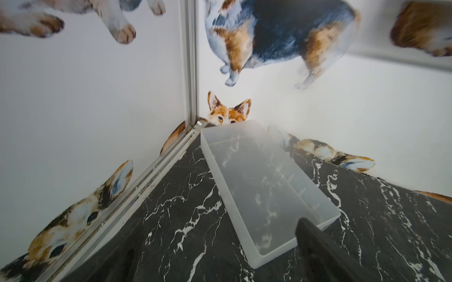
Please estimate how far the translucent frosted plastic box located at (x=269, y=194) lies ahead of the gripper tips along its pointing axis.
0.196 m
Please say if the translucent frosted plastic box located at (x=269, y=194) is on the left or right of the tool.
right
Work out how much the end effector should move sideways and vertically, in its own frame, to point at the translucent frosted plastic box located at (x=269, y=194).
right 0.106 m / down 0.174 m
